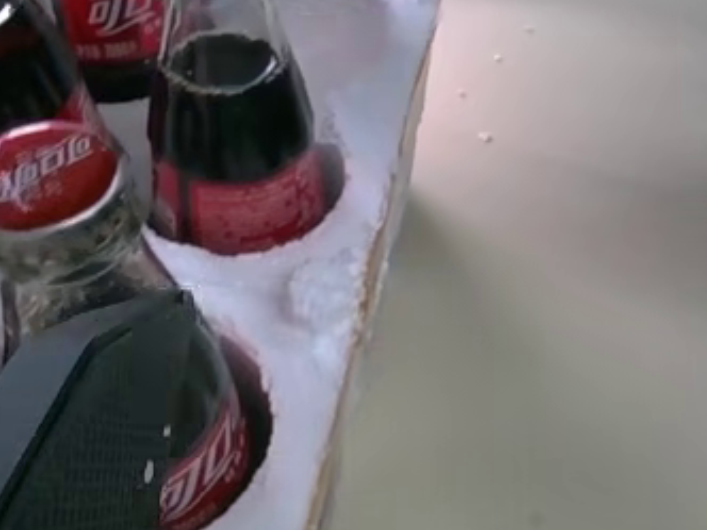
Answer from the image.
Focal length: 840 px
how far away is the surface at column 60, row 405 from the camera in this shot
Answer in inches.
2.8 inches.
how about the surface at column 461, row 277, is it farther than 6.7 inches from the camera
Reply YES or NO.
YES.
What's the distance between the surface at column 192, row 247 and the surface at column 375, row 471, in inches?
4.3 inches.
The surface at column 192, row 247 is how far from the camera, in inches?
9.5 inches.
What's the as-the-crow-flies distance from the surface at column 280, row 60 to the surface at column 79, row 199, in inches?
3.9 inches.
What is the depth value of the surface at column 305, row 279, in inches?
9.2 inches.
